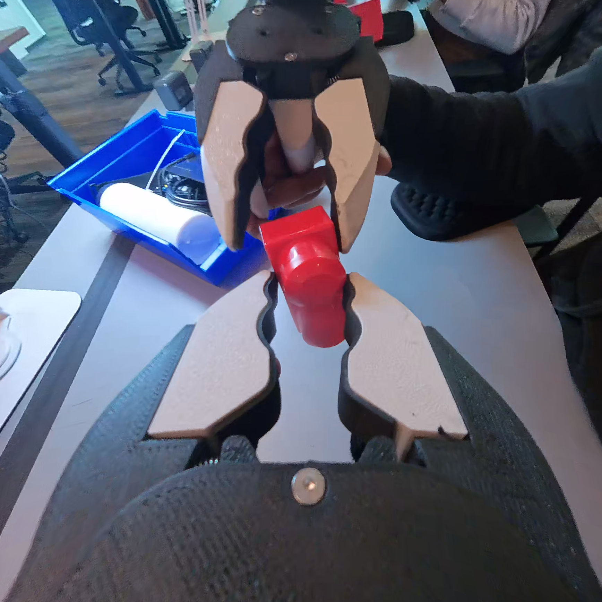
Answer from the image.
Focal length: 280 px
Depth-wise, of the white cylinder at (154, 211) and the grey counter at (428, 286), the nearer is the grey counter.
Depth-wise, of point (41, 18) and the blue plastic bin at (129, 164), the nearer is the blue plastic bin at (129, 164).
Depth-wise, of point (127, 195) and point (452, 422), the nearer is point (452, 422).
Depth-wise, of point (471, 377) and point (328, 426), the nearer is point (471, 377).
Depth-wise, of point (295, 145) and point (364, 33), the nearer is point (295, 145).
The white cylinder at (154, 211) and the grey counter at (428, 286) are fifteen inches apart.
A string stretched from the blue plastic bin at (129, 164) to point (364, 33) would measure twenty-four inches.
